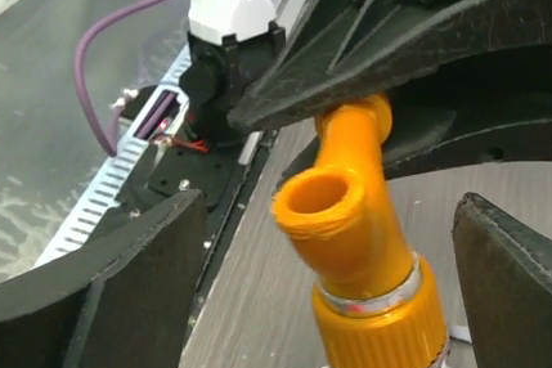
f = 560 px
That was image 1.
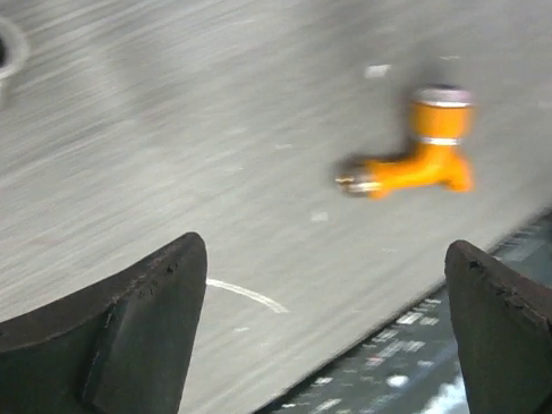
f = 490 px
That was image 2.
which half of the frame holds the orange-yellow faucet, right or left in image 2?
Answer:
Right
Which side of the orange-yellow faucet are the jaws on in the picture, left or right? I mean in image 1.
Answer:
Left
